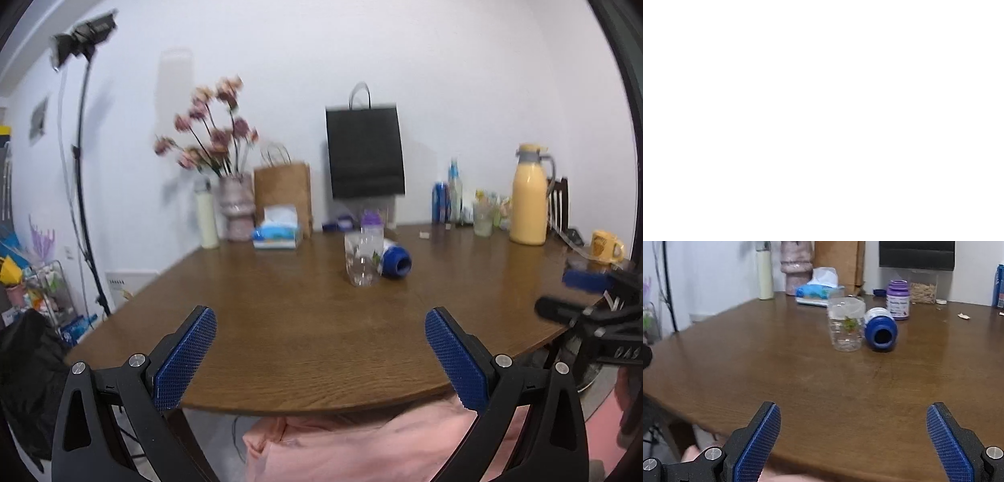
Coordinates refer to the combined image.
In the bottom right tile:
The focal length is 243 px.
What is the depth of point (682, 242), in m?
1.149
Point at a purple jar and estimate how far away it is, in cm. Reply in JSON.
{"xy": [897, 300], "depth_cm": 60.7}
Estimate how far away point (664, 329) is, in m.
1.503
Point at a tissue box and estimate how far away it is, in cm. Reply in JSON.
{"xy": [819, 290], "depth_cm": 74.6}
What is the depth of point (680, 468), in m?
0.063
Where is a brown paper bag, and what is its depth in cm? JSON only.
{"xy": [840, 256], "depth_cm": 85.1}
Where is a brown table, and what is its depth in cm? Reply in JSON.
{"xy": [896, 387], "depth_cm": 34.1}
